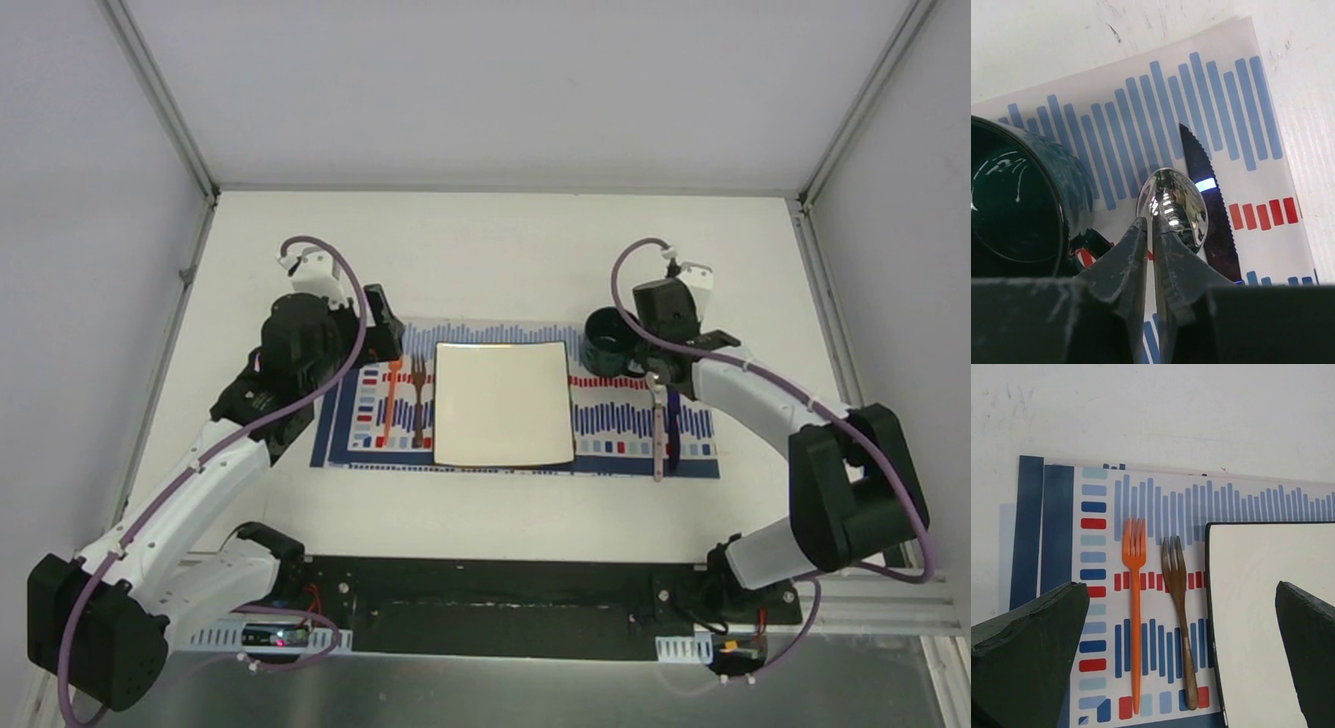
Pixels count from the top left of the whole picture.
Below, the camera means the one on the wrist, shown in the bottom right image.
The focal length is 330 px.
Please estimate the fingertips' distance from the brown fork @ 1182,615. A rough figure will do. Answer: About 18 cm straight-line.
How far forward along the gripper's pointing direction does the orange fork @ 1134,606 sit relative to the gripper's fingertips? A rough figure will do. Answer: Around 8 cm forward.
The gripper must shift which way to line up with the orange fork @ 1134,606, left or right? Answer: The answer is left.
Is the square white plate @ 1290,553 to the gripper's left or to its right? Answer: Right!
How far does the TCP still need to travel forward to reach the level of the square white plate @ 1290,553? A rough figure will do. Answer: Still 15 cm.
